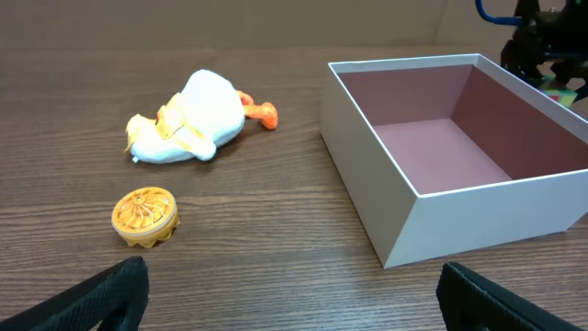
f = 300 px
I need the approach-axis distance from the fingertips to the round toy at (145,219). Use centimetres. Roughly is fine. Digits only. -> 13
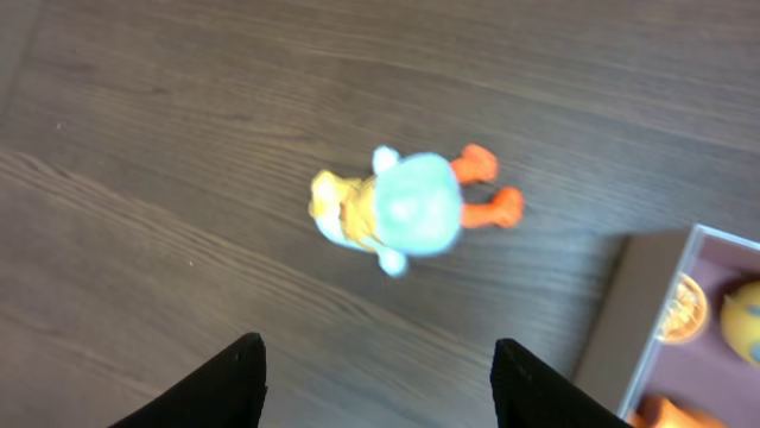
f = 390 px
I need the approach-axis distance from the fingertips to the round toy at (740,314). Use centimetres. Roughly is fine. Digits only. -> 13
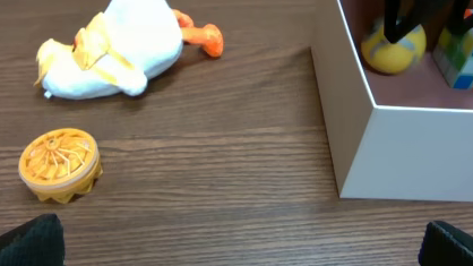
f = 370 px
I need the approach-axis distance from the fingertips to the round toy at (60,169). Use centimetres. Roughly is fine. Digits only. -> 13
